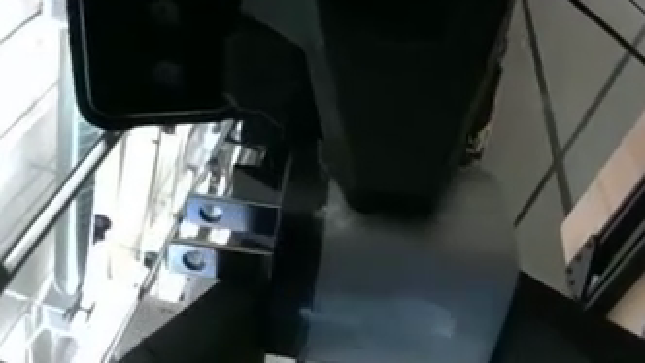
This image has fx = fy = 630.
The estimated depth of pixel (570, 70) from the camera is 317cm.
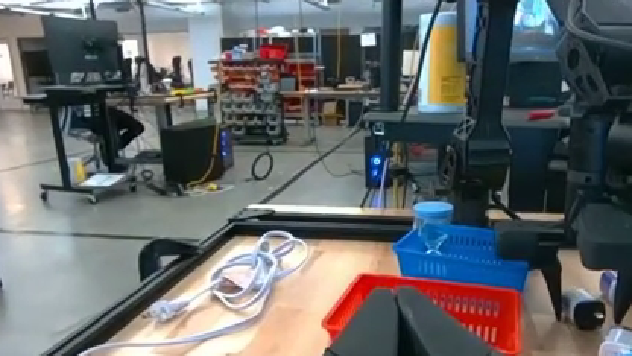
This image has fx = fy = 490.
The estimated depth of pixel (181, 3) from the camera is 520cm.
